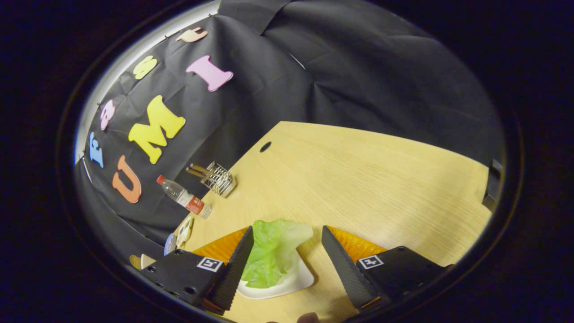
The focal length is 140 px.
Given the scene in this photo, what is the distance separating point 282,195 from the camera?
27.2 cm

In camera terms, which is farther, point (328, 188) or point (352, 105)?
point (352, 105)

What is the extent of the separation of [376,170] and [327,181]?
0.08 metres

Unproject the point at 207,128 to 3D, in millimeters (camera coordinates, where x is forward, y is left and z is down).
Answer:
(683, 463, -221)

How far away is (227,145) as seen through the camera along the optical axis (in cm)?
75.6

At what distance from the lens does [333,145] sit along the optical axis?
0.30 meters

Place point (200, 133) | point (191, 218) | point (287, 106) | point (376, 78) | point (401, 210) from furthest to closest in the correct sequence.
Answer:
1. point (287, 106)
2. point (200, 133)
3. point (191, 218)
4. point (376, 78)
5. point (401, 210)

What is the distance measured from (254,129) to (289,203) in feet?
2.16

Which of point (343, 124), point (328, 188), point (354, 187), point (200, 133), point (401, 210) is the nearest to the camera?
point (401, 210)

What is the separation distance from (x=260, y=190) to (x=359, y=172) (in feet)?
0.76

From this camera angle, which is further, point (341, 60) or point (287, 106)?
point (287, 106)

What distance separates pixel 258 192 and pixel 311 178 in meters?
0.15

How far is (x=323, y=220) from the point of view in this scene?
17.6 centimetres

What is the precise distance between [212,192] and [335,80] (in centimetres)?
89.0

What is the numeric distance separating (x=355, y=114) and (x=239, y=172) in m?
0.71

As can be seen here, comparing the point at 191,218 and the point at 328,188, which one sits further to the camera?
the point at 191,218

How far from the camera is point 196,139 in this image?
0.67 m

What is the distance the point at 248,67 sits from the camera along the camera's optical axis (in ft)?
2.10

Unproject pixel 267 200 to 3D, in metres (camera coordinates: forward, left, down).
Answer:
(0.288, 0.048, 0.087)

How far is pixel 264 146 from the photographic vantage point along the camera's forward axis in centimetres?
60.0

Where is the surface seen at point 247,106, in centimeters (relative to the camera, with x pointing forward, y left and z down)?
(73.3, 24.7, -36.8)

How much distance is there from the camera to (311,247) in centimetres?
15.0

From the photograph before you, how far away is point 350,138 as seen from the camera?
28.0 cm
